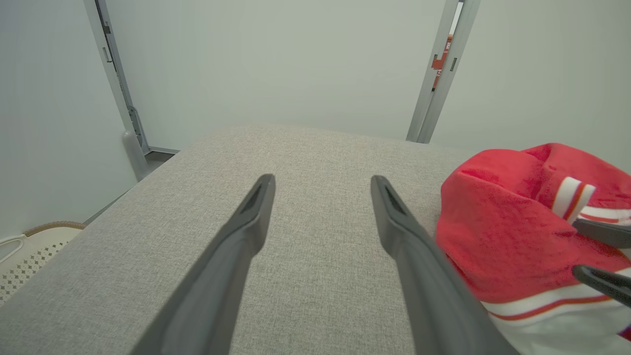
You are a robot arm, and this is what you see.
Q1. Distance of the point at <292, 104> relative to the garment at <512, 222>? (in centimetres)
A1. 68.2

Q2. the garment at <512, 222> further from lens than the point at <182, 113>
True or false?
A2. false

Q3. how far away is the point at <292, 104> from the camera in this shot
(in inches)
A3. 30.1

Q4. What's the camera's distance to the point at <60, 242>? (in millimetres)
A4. 491

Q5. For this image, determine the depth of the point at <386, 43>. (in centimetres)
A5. 64.1

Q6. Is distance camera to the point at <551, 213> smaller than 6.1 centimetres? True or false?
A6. false

